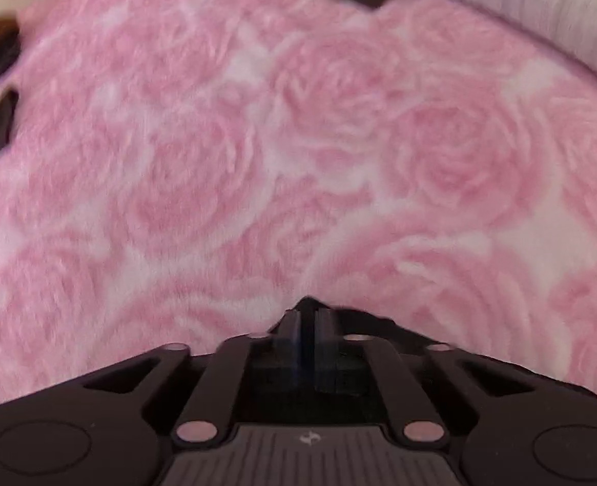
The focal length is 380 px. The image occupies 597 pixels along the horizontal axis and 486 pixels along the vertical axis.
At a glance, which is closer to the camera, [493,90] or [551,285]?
[551,285]

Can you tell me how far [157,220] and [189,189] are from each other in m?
0.03

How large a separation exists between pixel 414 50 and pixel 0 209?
1.229 ft

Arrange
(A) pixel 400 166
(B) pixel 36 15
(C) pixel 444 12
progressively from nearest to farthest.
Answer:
1. (A) pixel 400 166
2. (C) pixel 444 12
3. (B) pixel 36 15

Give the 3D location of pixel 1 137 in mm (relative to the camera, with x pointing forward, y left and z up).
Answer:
(313, 329, 112)

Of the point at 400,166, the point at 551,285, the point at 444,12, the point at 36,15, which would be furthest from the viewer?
the point at 36,15

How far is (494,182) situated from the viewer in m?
0.19

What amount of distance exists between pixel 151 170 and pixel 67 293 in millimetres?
100

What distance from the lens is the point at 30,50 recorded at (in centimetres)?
41.1

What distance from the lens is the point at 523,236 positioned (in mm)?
178

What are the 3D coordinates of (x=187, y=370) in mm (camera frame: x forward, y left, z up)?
(82, 26, -29)

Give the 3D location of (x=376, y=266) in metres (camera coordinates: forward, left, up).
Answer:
(0.185, -0.039, -0.012)

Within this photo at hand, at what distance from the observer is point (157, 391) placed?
0.222 feet

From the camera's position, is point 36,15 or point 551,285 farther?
point 36,15

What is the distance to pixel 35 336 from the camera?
203 millimetres

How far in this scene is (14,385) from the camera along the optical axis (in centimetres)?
18.8

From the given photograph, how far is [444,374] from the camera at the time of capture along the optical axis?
74mm

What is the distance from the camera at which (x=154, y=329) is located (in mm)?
192

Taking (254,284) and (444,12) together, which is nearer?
(254,284)

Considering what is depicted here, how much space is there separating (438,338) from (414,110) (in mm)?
142

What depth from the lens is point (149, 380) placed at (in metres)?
0.07

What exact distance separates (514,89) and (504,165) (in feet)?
0.25
